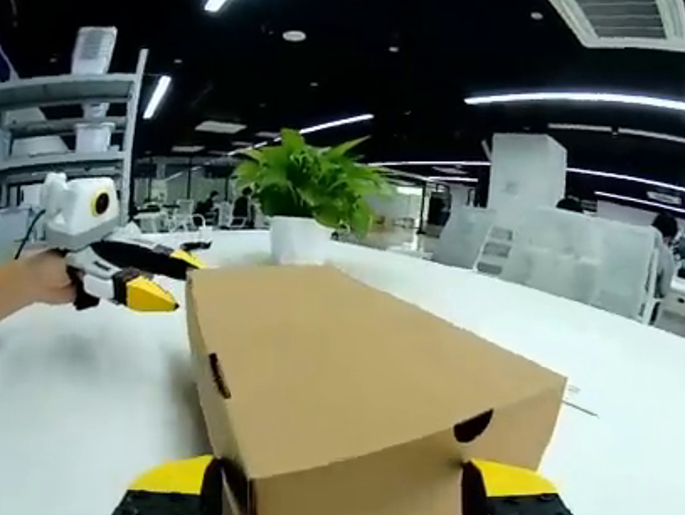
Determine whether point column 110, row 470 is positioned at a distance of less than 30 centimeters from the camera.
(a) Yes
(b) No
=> a
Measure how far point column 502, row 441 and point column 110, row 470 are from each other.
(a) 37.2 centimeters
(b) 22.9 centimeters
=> b
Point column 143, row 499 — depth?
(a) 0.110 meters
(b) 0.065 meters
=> b
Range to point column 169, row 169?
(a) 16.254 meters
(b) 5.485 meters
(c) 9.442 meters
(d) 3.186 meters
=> b
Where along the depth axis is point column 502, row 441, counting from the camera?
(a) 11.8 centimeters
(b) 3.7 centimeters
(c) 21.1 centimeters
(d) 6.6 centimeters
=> a
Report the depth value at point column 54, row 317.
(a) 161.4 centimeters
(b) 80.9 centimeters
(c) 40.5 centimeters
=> c
